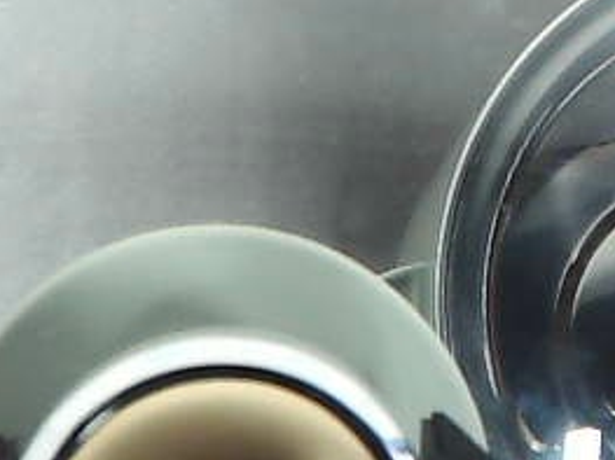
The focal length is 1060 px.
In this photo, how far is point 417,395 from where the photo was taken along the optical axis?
0.12 metres

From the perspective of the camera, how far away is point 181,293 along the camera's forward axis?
10.6cm

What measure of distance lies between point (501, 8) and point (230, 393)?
41.3 centimetres

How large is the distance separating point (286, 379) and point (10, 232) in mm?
388

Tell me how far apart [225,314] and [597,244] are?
32.5 cm

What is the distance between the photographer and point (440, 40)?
0.47 m

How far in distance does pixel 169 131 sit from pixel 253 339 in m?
0.38

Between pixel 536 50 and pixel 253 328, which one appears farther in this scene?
pixel 536 50

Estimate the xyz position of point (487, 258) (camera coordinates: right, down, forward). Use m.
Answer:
(0.053, 0.008, 0.320)

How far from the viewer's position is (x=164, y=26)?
482 millimetres

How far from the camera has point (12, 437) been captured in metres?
0.10

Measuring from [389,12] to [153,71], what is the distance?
0.11 meters

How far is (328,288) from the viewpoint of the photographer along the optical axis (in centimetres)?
11.4

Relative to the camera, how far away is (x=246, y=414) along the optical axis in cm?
9.1

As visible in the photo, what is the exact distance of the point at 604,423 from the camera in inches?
15.52

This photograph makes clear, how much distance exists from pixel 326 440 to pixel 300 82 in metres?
0.39

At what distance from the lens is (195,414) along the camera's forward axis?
90 mm

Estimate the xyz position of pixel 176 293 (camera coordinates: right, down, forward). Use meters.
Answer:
(-0.013, 0.006, 0.107)

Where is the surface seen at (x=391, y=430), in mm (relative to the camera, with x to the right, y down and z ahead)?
(7, 18, 95)
